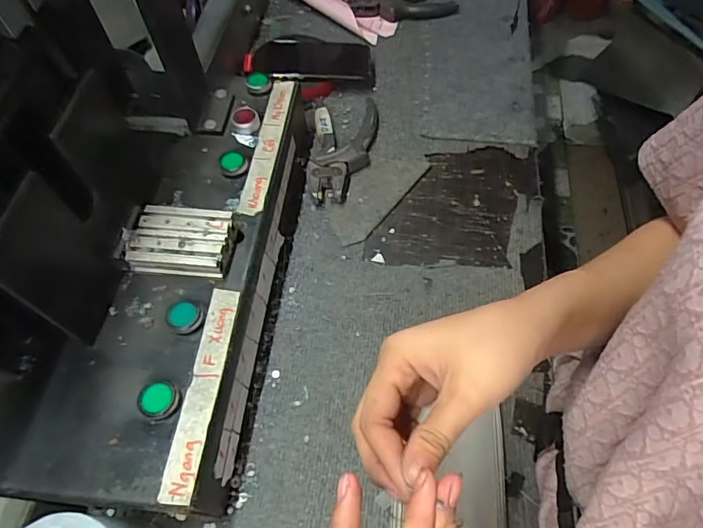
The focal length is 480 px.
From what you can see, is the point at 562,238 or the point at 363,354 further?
the point at 562,238

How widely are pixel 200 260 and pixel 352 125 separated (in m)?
0.31

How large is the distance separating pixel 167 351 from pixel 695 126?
0.42 metres

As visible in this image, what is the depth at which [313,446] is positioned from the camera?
0.43 m

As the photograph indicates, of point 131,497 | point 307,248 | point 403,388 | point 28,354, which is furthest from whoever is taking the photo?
point 307,248

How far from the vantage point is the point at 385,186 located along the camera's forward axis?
0.57 meters

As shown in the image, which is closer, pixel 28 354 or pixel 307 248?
pixel 28 354

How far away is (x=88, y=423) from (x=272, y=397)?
15.0 centimetres

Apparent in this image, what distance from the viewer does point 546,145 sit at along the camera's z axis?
188.4cm

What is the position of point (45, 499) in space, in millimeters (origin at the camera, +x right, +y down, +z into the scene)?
(-216, 167, 353)

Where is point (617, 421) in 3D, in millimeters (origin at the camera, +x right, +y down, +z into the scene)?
(158, 93, 274)

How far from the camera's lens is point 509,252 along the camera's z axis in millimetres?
529

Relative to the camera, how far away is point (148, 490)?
347mm

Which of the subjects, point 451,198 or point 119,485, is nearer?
point 119,485

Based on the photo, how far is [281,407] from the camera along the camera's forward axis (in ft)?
1.48

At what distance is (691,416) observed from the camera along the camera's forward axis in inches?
8.22

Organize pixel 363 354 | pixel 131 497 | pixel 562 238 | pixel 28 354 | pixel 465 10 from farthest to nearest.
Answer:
pixel 562 238
pixel 465 10
pixel 363 354
pixel 28 354
pixel 131 497

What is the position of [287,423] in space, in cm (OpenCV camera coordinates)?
(-5.8, 14.6, 44.4)

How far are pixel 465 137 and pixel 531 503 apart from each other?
42.9cm

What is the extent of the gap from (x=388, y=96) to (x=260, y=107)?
0.20 m

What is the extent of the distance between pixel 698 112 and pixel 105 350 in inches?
18.33

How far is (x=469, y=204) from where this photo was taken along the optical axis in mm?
567

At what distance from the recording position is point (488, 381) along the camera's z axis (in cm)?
24.3
